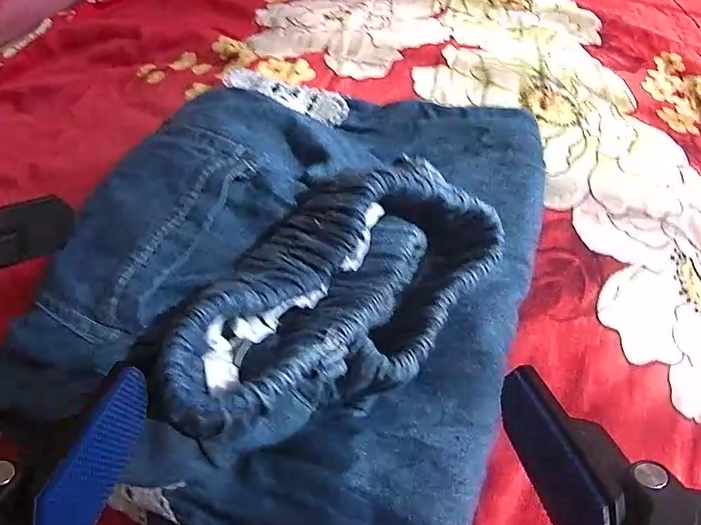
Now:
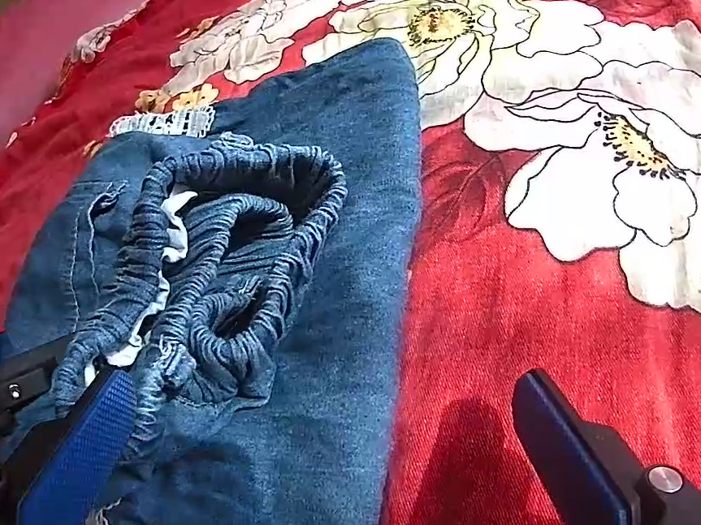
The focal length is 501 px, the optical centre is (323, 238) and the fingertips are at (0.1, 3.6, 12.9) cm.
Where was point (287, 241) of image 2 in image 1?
[446, 279]
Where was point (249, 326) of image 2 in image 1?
[409, 348]
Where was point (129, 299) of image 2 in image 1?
[293, 281]
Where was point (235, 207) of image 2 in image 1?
[413, 239]
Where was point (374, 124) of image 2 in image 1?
[508, 190]
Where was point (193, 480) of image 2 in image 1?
[277, 477]
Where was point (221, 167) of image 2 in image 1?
[424, 199]
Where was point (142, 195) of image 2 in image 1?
[332, 193]
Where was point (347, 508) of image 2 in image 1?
out of view
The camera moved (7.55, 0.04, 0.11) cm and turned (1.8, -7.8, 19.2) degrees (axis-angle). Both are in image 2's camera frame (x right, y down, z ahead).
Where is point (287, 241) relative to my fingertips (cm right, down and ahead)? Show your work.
Match in image 1: (446, 279)
Lens distortion: small
With the camera's turn undone = (446, 279) rotated by (-1.8, 7.8, -19.2) degrees = (530, 240)
Disparity in x = 530 - 287 = 243 px
Pixels from centre = 530 - 323 = 207 px
Depth = (focal length × move right - pixels from centre × move ahead) / disparity = (501 × 7.55 - 207 × 0.11) / 243 = (3782.55 - 22.77) / 243 = 3759.78 / 243 = 15.5 cm
Right of the camera = (x - centre x) × depth / focal length = (287 - 323) × 15.5 / 501 = -1.1 cm
Down from the camera = (y - centre y) × depth / focal length = (241 - 238) × 15.5 / 501 = 0.1 cm
From the fingertips = (right, down, depth) - fingertips = (-1.1, 0.1, 15.5) - (0.1, 3.6, 12.9) = (-1.2, -3.5, 2.6) cm
Between the fingers? no
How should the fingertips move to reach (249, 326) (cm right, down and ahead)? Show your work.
Match in image 1: (409, 348)
Lens distortion: small
With the camera's turn undone = (409, 348) rotated by (-1.8, 7.8, -19.2) degrees = (517, 321)
Disparity in x = 517 - 249 = 268 px
Pixels from centre = 517 - 323 = 194 px
Depth = (focal length × move right - pixels from centre × move ahead) / disparity = (501 × 7.55 - 194 × 0.11) / 268 = (3782.55 - 21.34) / 268 = 3761.21 / 268 = 14.0 cm
Right of the camera = (x - centre x) × depth / focal length = (249 - 323) × 14.0 / 501 = -2.1 cm
Down from the camera = (y - centre y) × depth / focal length = (326 - 238) × 14.0 / 501 = 2.5 cm
From the fingertips = (right, down, depth) - fingertips = (-2.1, 2.5, 14.0) - (0.1, 3.6, 12.9) = (-2.2, -1.1, 1.1) cm
Between the fingers? maybe
